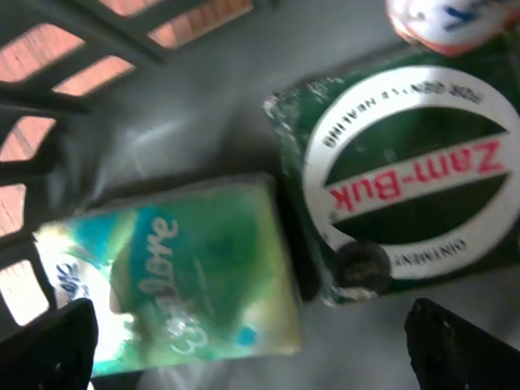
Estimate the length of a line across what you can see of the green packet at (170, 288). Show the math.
Actual size ~ 5.0 cm
Edge pixels: (151, 198), (186, 362)
Apparent size = sqrt((186 - 151)**2 + (362 - 198)**2) = 168 px
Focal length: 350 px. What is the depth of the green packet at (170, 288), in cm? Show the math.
Distance from the camera = focal length * actual size / apparent size = 350 * 5.0 / 168 = 10.4 cm
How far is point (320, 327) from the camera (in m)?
0.130
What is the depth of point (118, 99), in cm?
11.3
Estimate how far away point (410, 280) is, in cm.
10.0
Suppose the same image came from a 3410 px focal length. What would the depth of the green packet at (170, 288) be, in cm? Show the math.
Distance from the camera = focal length * actual size / apparent size = 3410 * 5.0 / 168 = 101.5 cm
